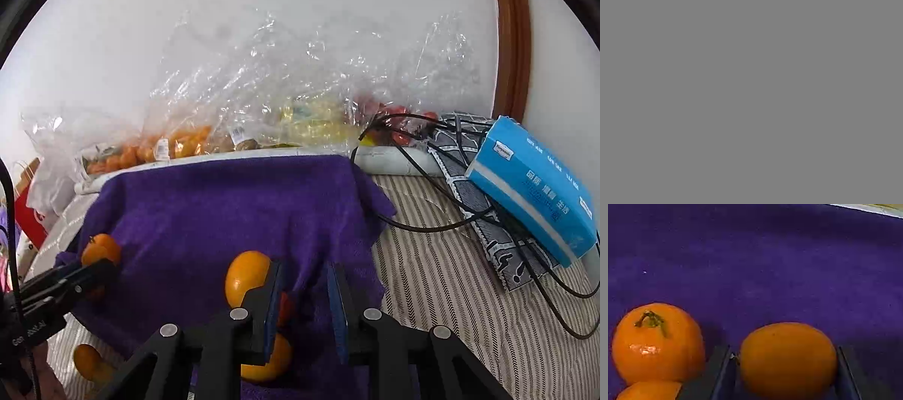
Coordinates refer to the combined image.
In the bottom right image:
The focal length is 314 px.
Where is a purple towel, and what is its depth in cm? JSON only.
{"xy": [739, 257], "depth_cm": 22.5}
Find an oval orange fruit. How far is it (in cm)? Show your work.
Pixel: (788, 361)
Endpoints: (739, 363), (837, 360)
Span in the image = √((837 - 739)² + (363 - 360)²) = 98 px
Real span ≈ 3.6 cm
Depth = focal length · real span / span in the image = 314 · 3.6 / 98 = 11.5 cm
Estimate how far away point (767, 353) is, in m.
0.109
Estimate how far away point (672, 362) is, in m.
0.119
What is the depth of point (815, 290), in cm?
22.1
